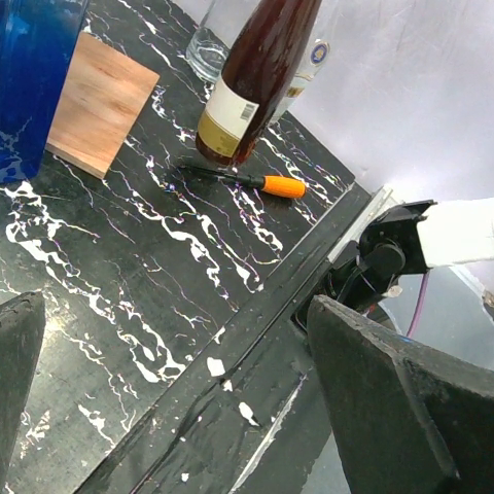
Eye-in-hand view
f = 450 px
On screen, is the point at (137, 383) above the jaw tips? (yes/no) No.
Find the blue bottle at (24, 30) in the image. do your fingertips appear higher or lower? In the image, the fingertips appear lower than the blue bottle at (24, 30).
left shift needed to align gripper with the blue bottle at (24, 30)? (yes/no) Yes.
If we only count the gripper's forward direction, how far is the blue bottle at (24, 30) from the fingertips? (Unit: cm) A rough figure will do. Looks like 23 centimeters.
